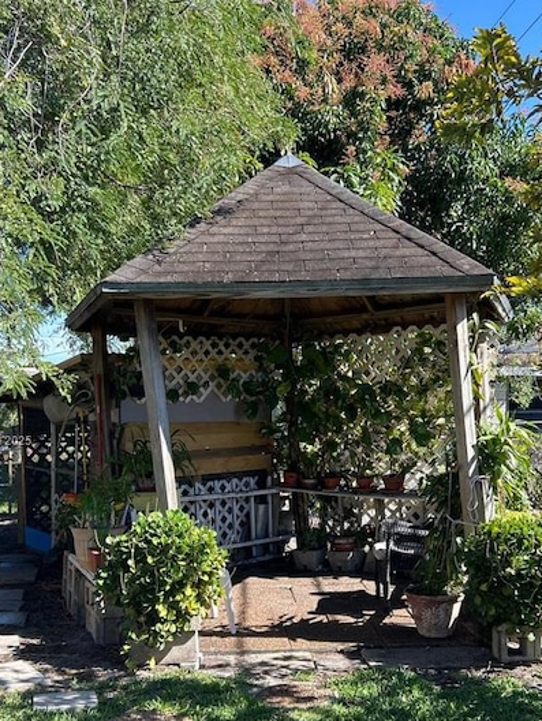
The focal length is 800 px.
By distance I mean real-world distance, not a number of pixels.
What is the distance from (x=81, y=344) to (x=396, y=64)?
857cm

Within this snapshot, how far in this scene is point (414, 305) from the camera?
7552 mm

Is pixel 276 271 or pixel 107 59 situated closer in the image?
pixel 276 271

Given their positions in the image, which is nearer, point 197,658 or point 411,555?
point 197,658

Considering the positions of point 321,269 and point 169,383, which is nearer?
point 321,269

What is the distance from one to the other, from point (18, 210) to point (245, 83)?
12.5 feet

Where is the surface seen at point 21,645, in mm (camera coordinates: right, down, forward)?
(-1937, 2204, 6080)

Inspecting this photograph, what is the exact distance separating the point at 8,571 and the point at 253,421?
10.9ft

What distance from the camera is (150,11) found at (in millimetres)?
7612

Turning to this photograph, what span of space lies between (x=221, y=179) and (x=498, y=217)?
7.12m

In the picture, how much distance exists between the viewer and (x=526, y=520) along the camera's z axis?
217 inches

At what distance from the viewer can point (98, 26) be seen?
24.3 ft

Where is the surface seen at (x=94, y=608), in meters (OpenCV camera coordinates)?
(-1.40, 1.97, 6.26)

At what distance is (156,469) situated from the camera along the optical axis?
598cm

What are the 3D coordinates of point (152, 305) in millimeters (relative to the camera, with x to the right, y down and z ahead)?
(-892, -407, 6140)

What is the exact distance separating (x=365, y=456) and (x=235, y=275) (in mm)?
3477

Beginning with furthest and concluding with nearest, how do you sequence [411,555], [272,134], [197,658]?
[272,134]
[411,555]
[197,658]

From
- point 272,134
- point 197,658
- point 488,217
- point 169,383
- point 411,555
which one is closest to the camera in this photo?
point 197,658

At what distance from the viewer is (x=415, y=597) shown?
19.7 feet

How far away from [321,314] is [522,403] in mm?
4023

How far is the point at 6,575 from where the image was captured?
889cm

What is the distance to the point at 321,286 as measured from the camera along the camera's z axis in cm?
578

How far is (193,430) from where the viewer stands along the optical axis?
8.29 meters
